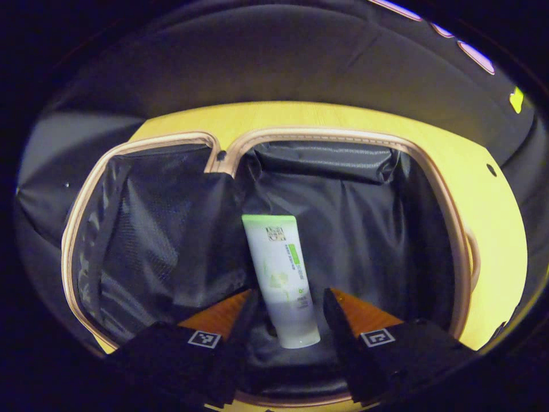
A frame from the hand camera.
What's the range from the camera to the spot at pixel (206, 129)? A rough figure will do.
approximately 11 inches
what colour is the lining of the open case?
The lining is black.
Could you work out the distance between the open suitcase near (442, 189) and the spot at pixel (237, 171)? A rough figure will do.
approximately 9 inches
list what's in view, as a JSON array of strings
["squeeze tube", "open case", "table", "gripper fingers"]
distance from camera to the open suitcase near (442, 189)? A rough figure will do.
approximately 5 inches
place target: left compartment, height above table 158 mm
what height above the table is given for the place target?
158 mm
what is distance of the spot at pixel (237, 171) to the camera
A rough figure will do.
approximately 7 inches
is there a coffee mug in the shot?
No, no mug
